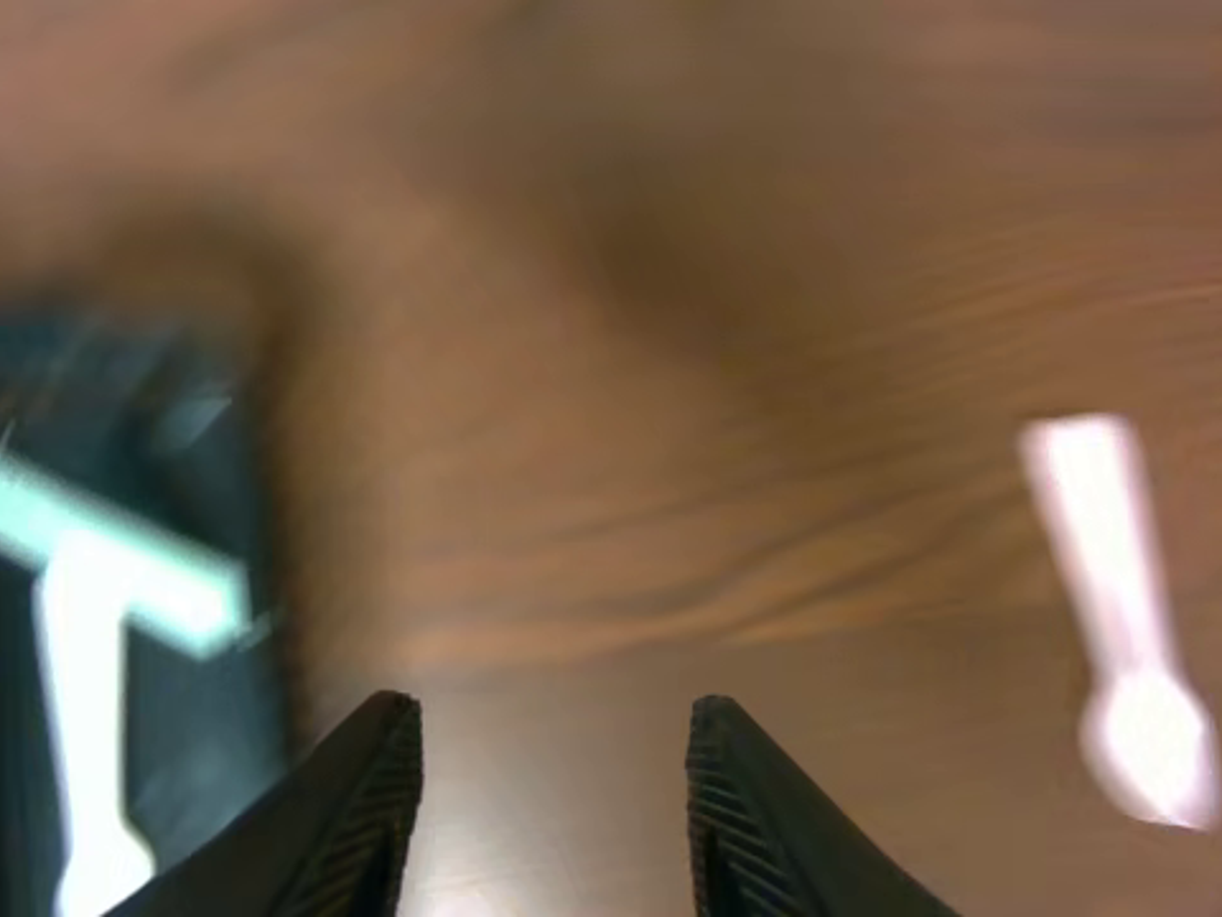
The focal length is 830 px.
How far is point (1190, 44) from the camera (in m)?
0.361
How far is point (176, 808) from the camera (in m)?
0.294
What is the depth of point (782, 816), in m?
0.065
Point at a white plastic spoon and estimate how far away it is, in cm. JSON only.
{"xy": [1149, 734], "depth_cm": 32.4}
